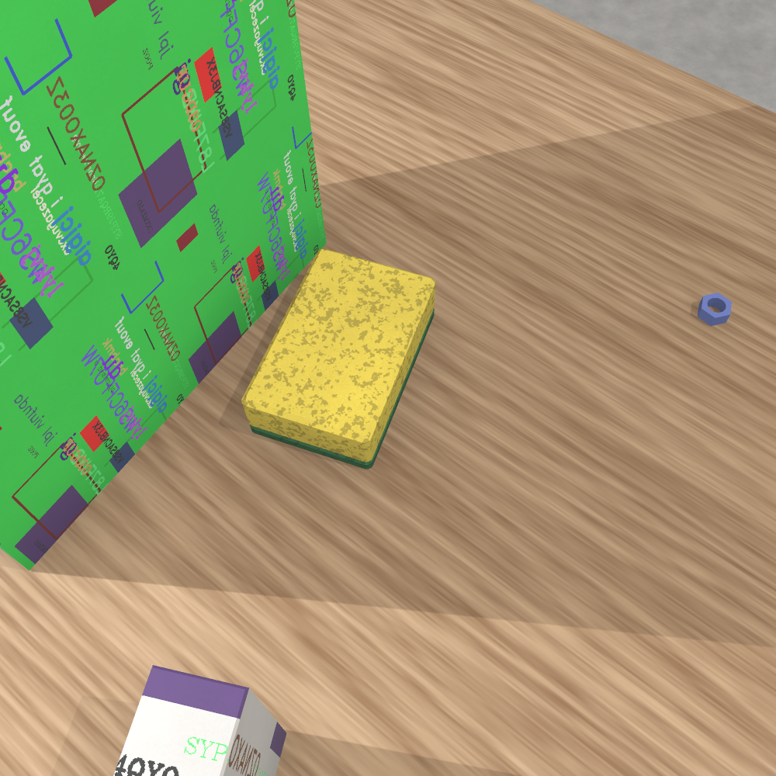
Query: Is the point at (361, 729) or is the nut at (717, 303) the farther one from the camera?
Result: The nut at (717, 303).
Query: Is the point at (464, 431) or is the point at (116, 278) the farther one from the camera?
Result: The point at (464, 431).
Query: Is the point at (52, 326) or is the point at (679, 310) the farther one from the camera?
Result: The point at (679, 310).
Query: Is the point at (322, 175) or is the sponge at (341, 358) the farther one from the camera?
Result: The point at (322, 175).
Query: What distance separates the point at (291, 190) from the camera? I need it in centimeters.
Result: 36.5 centimetres.
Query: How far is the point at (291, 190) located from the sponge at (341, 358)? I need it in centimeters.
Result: 7.7 centimetres.
